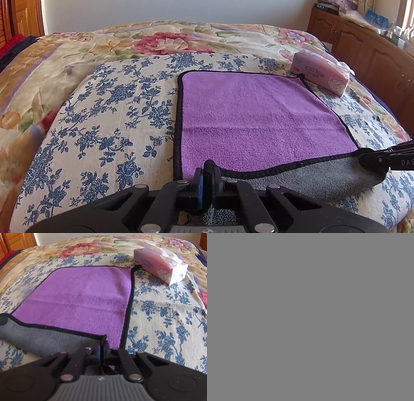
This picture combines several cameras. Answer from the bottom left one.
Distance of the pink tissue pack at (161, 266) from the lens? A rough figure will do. 10 in
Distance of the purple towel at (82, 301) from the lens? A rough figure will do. 9 in
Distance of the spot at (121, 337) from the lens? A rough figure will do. 7 in
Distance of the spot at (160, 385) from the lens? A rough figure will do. 2 in
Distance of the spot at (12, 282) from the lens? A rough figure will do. 18 in
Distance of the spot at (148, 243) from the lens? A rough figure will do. 10 in
